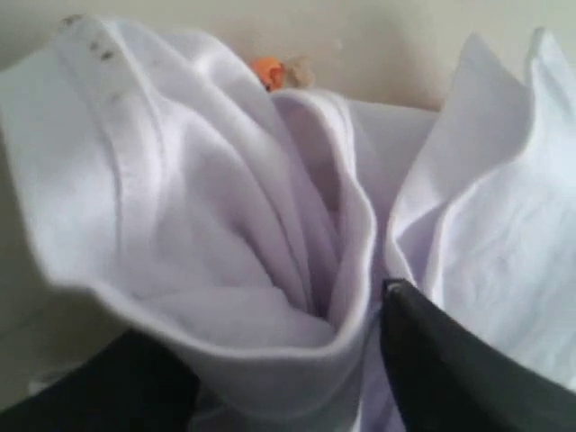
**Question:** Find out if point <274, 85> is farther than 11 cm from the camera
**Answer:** Yes

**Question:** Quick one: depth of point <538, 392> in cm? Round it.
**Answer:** Approx. 7 cm

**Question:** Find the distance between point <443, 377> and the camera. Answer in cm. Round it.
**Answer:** Approx. 8 cm

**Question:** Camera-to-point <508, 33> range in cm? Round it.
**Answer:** Approx. 23 cm

